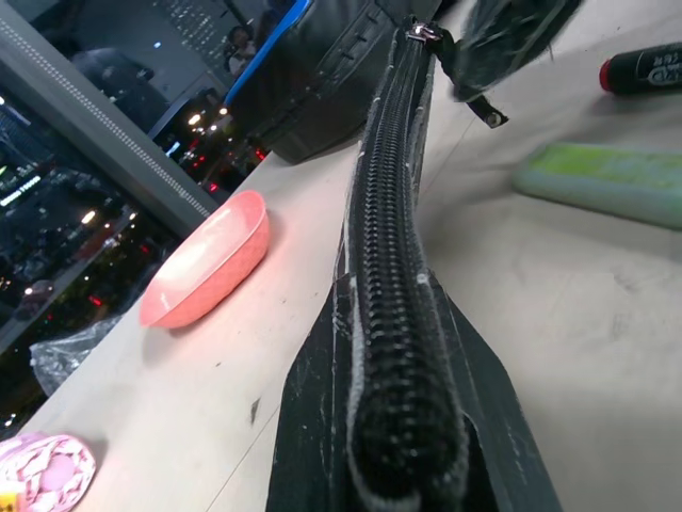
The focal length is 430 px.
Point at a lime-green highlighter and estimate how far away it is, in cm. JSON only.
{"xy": [621, 181], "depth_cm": 14.9}
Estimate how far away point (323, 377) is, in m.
0.06
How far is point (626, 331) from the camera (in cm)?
12.2
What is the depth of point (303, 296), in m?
0.27
